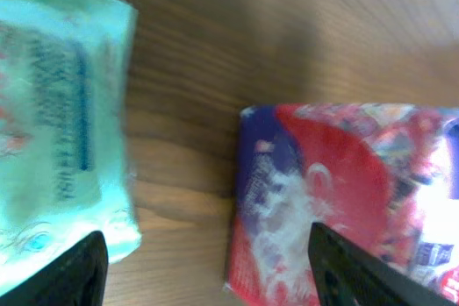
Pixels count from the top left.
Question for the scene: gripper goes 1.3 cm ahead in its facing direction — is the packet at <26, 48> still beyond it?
yep
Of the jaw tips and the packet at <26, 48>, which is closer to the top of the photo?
the packet at <26, 48>
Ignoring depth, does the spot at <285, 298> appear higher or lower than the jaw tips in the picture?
lower
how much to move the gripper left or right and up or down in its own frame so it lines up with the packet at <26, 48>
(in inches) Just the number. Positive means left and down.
2.3, -2.4
